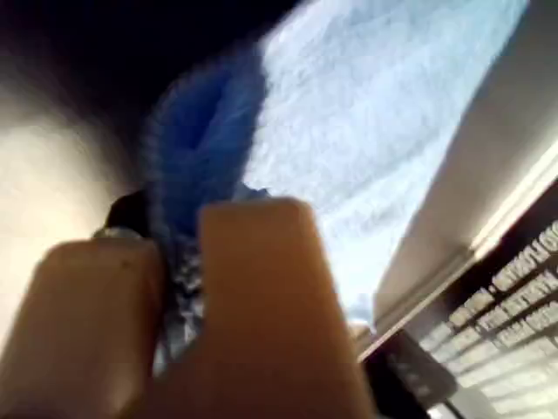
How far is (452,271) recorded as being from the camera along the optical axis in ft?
2.33

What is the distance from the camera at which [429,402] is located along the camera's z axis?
4.310 feet

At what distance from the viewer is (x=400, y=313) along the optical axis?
0.73 m

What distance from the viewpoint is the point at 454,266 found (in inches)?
28.15
